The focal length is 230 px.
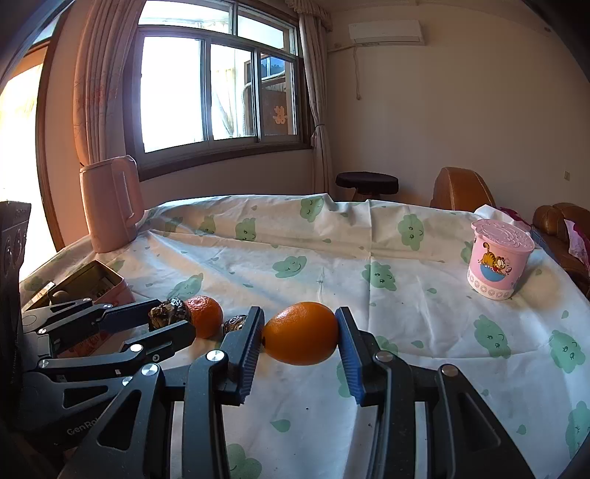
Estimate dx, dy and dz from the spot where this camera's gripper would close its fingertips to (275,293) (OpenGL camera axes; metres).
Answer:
(-0.027, -0.011, -0.134)

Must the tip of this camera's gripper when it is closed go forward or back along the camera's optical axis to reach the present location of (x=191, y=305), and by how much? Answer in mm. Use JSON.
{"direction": "forward", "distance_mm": 70}

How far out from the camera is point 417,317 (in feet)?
0.69

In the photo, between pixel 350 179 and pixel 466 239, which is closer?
pixel 466 239

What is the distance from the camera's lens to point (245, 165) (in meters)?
1.61

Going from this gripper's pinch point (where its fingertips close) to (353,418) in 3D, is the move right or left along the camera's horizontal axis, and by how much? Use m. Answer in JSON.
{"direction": "right", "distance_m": 0.038}

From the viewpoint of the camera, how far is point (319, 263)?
327 millimetres

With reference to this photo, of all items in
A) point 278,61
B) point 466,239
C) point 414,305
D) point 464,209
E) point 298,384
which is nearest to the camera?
point 298,384

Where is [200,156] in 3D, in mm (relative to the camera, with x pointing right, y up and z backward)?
(-632, 630, -1275)

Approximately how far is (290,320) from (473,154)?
2.46m

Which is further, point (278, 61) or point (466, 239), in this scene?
point (278, 61)

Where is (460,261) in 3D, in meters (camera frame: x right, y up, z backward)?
(0.261, -0.013, -0.294)

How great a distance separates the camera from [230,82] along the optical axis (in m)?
1.35

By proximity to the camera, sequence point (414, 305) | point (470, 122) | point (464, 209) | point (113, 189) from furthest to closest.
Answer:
point (470, 122)
point (464, 209)
point (113, 189)
point (414, 305)

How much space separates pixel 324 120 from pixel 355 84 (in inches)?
23.39

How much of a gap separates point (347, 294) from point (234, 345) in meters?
0.18

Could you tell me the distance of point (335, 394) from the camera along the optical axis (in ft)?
0.48

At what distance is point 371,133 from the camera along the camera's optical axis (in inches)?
81.58

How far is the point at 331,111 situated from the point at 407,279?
2529 millimetres

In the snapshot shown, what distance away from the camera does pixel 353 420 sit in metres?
0.12

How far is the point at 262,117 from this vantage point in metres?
1.66

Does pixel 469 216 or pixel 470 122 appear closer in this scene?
pixel 469 216

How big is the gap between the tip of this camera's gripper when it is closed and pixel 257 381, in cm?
8.3

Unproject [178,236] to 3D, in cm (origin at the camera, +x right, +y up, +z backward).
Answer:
(-24.2, 3.5, -41.4)

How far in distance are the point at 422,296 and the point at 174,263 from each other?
1.206ft

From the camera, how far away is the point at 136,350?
0.293ft

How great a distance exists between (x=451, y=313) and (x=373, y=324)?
103 mm
